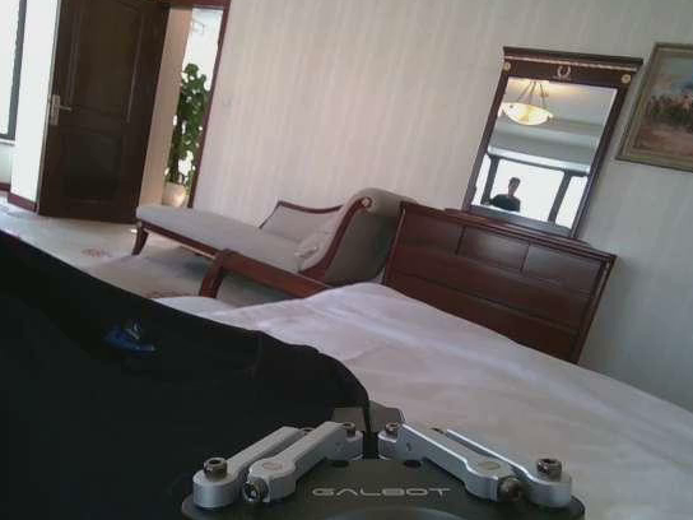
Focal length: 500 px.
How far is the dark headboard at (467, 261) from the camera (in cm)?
262.7
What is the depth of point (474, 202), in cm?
311.8
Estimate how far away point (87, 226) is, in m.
4.201
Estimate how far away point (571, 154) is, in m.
2.830
